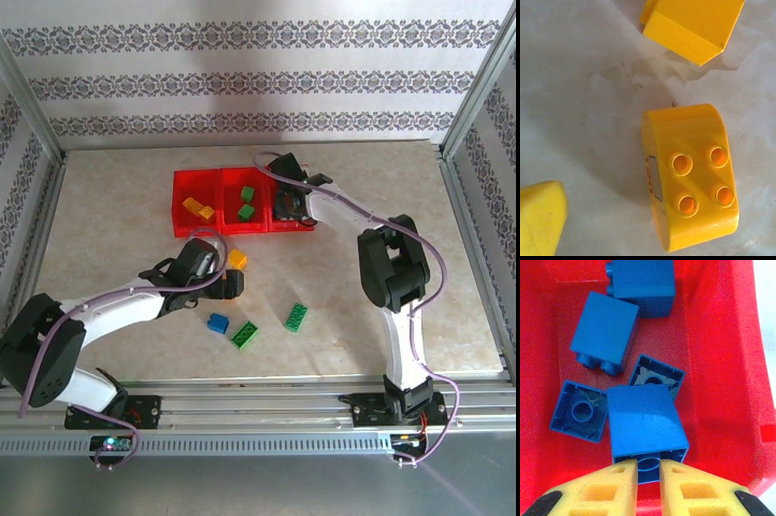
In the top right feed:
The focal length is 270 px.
From the end effector fingertips to the rounded yellow lego at (691, 178) it is 1.6 centimeters.
I can touch the yellow cube lego at (692, 13) with my fingertips by moving 0.2 centimeters right, 5.1 centimeters up and 6.4 centimeters forward.
